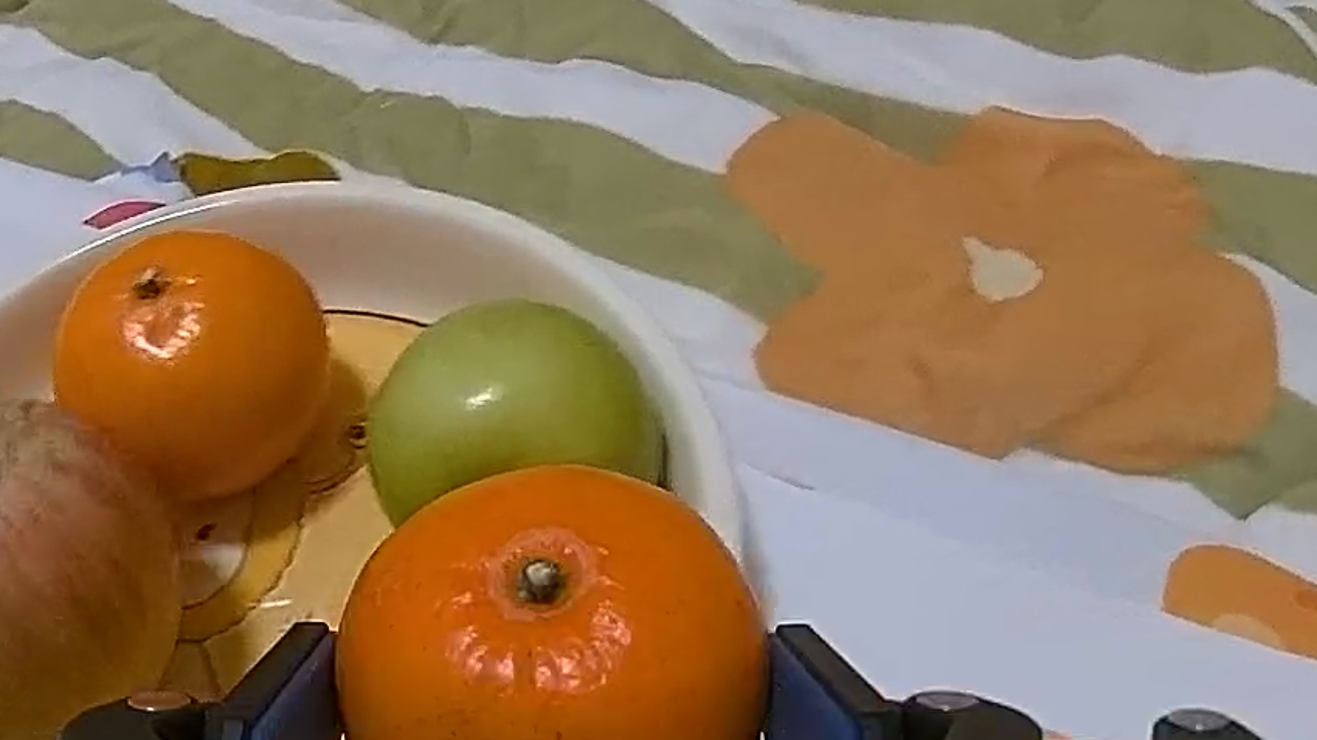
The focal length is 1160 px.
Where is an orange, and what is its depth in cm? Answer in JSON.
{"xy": [556, 639], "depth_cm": 11.8}
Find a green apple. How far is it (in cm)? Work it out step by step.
Location: (495, 388)
Endpoints: (370, 423), (640, 381)
Apparent size = √((640 - 370)² + (423 - 381)²) = 273 px
Actual size ≈ 5.1 cm
Distance = focal length · actual size / apparent size = 1160 · 5.1 / 273 = 21.7 cm
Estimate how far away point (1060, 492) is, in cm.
25.8
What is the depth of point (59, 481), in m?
0.182
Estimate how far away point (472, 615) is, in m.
0.121
